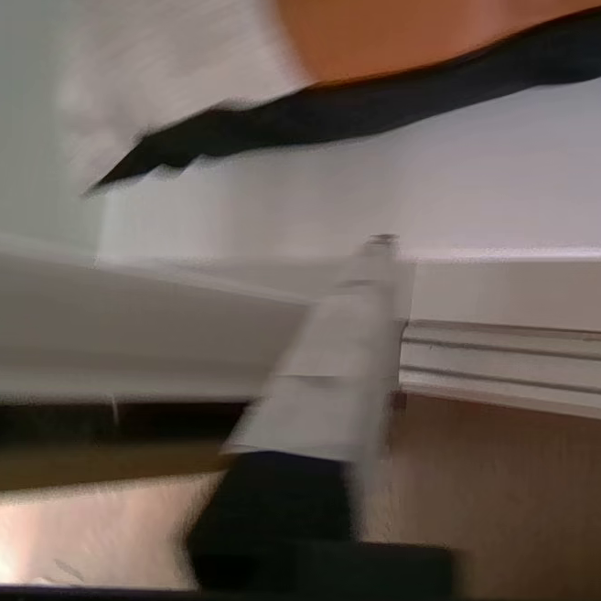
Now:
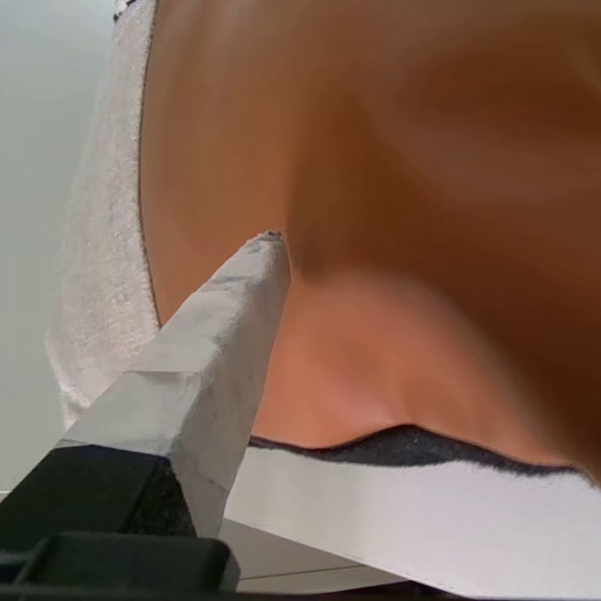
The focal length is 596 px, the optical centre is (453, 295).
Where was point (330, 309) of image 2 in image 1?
out of view
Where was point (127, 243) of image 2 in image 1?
out of view
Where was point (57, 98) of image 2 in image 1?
out of view
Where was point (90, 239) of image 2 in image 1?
out of view
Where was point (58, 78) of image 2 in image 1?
out of view
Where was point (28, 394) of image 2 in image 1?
out of view
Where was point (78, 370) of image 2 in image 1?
[146, 52]
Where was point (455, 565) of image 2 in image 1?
[498, 247]
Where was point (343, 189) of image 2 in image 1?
out of view
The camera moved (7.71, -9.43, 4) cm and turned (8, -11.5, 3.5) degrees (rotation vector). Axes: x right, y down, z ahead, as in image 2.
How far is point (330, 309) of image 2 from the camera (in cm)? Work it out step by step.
Same point in image 1: out of view, so can't triangulate
Depth ≈ 14.5 cm
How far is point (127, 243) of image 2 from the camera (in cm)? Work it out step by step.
Same point in image 1: out of view, so can't triangulate
Depth ≈ 22.8 cm
